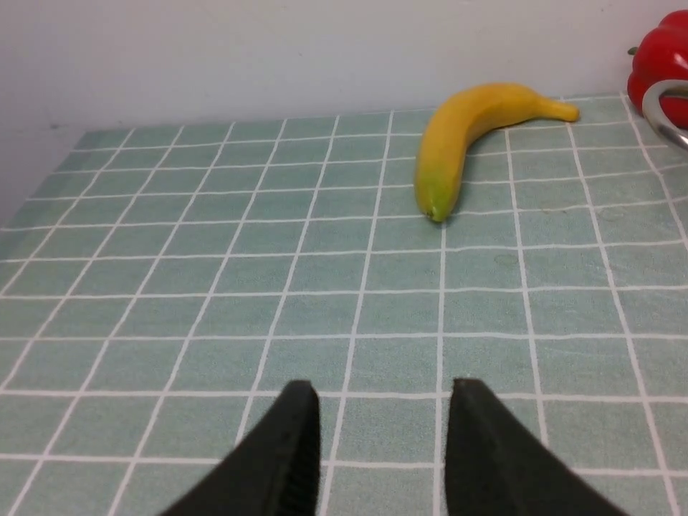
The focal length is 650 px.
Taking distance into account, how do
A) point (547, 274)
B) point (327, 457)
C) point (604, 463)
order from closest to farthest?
point (604, 463) → point (327, 457) → point (547, 274)

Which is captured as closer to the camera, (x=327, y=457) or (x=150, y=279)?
(x=327, y=457)

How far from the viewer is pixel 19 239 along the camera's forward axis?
467 millimetres

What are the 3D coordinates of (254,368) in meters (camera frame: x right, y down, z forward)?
(-0.046, 0.057, 0.337)

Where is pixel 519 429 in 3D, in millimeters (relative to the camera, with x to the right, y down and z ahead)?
(26, 25, 95)

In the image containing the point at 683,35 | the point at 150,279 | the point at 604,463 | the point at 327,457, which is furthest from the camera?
the point at 683,35

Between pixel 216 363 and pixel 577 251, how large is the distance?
216 mm

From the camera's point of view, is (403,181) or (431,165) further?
(403,181)

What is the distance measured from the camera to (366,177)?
18.69 inches

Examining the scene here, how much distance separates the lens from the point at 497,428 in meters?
0.094

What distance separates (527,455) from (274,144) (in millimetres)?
469

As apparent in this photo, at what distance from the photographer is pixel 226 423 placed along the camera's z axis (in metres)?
0.311

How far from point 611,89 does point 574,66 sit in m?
0.040

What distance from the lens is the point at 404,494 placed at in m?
0.268

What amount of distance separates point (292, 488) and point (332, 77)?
491mm

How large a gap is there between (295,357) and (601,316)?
16.1cm

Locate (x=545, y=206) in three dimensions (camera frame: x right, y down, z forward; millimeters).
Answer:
(131, -34, 416)

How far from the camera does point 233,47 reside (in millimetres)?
533

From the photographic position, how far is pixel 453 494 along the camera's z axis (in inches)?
4.26

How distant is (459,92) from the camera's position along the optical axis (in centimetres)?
48.5

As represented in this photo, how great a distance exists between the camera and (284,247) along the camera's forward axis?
0.419 metres

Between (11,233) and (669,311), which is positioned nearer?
(669,311)

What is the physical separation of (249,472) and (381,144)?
446mm
